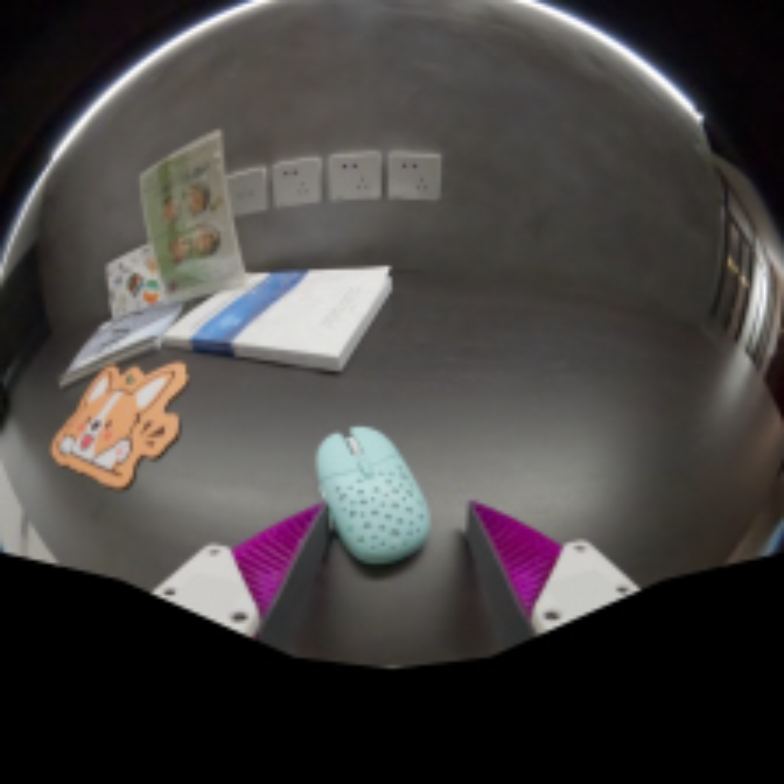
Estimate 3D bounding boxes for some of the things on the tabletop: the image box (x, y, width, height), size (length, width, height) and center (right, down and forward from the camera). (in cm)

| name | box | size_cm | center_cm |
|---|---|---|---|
| mint green computer mouse | [315, 427, 115, 137] | [8.6, 5.2, 4.5] | [-1.4, 6.8, 18.1] |

